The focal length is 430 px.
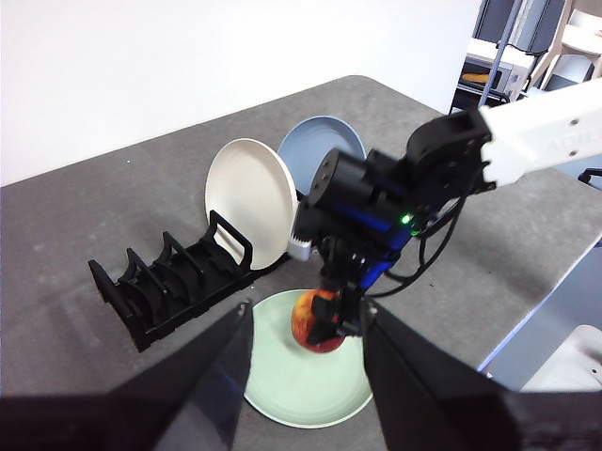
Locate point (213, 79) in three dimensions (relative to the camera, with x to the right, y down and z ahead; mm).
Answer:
(-212, -332, 967)

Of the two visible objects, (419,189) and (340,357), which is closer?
(419,189)

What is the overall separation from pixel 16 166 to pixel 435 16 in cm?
122.3

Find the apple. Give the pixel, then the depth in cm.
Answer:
[302, 318], 52.5 cm

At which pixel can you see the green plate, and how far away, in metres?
[296,385], 0.545 metres

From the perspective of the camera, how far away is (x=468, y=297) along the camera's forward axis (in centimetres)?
67.6

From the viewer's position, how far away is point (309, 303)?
1.725 feet

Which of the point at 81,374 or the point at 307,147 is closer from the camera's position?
the point at 81,374

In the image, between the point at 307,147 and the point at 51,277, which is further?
the point at 307,147

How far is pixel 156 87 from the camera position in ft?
2.911

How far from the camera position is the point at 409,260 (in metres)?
0.727

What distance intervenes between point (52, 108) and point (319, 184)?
2.026 ft

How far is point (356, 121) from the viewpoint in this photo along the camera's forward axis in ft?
3.462

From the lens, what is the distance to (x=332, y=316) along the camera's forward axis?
0.474 meters

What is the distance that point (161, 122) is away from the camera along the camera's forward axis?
3.092ft

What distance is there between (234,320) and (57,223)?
743 mm

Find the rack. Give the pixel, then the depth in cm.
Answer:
(174,283), 63.5 cm

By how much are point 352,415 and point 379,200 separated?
10.69 inches

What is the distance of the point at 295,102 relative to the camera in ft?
3.625

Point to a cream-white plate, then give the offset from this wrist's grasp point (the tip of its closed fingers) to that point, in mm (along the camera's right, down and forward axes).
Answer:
(252, 201), offset (-88, -66, 541)

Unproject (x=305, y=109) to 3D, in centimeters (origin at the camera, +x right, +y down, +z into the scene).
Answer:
(-0.7, -29.7, 108.3)
